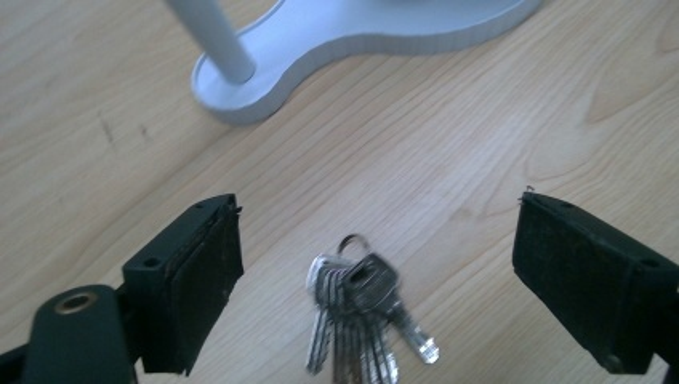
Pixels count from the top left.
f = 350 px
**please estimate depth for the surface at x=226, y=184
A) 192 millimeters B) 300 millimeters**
A) 192 millimeters

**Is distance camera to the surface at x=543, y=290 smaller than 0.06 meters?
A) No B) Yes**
A) No

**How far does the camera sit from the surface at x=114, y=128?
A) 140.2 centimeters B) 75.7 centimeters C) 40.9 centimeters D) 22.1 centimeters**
D) 22.1 centimeters

